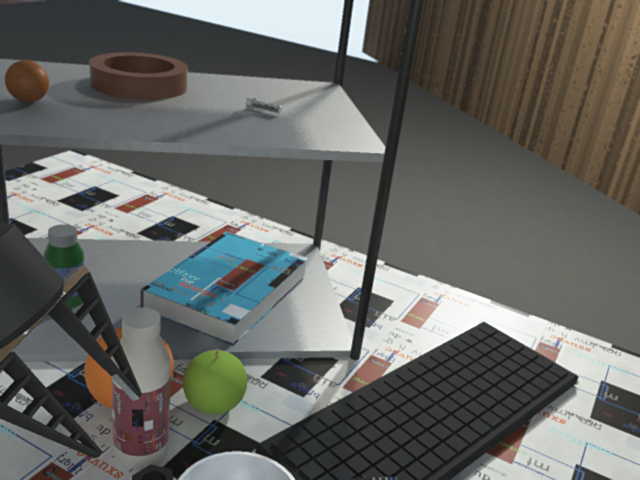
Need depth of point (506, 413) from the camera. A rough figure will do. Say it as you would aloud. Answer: Sixty-nine centimetres
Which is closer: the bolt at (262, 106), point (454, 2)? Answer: The bolt at (262, 106)
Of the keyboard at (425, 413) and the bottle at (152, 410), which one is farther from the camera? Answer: The keyboard
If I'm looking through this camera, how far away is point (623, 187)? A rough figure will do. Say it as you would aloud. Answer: Three hundred two centimetres
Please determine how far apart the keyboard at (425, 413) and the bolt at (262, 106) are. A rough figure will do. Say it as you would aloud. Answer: Thirty-six centimetres
